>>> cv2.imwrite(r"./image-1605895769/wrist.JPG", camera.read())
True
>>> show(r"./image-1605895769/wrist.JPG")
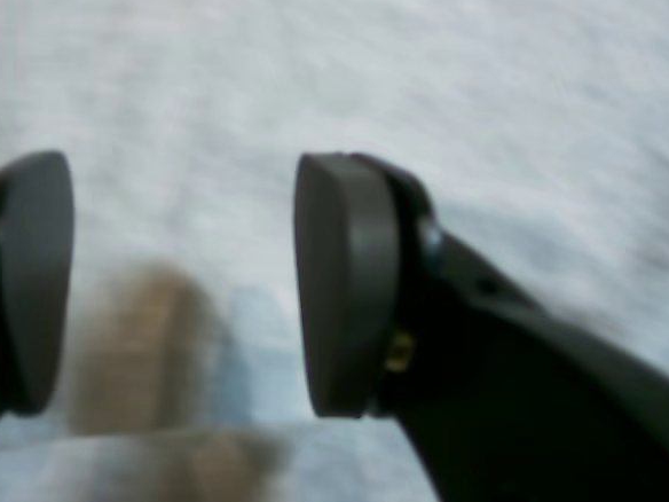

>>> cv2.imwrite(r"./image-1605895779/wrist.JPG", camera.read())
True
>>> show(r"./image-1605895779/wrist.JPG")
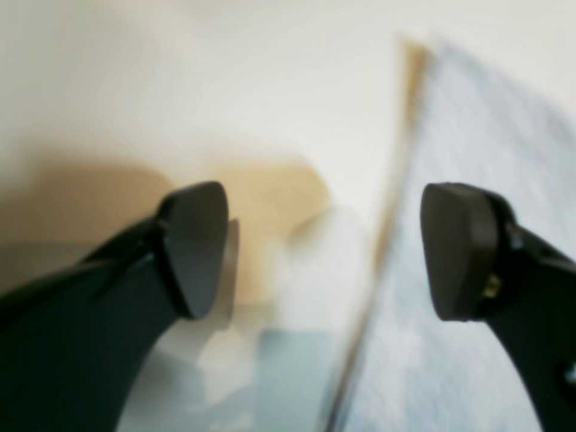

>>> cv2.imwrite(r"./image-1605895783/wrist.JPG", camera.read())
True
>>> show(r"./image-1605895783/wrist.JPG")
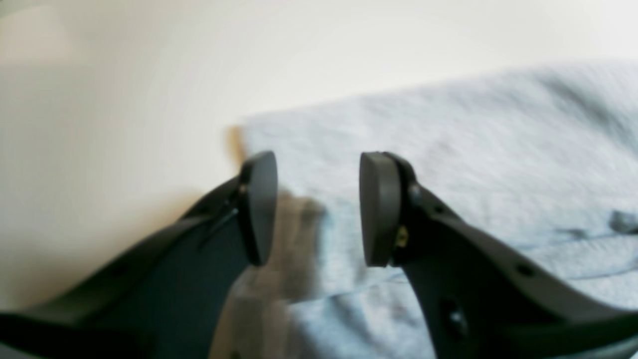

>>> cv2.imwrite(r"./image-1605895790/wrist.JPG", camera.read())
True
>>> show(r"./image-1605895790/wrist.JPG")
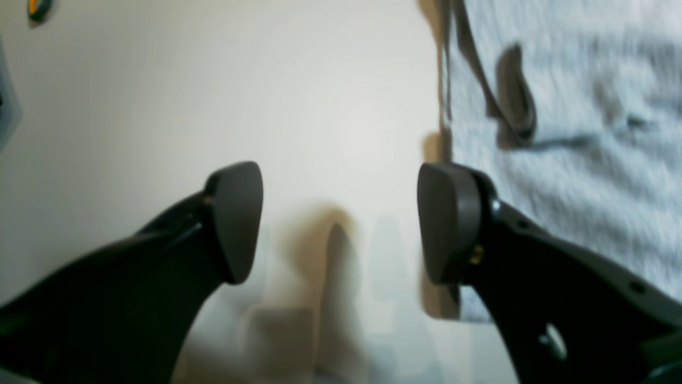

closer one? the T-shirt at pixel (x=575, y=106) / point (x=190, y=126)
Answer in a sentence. The T-shirt at pixel (x=575, y=106) sits closer.
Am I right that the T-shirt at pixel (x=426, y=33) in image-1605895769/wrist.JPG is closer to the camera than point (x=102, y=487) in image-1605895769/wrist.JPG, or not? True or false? false
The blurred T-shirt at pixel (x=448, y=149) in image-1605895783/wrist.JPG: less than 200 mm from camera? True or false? true
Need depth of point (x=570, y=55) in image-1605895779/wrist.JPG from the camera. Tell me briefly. 164 mm or so.
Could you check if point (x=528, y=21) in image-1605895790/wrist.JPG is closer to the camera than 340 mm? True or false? true
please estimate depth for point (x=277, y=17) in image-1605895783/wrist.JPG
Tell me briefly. 192 mm, roughly.
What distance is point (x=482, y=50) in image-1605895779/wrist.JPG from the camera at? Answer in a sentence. I'd say 165 mm.
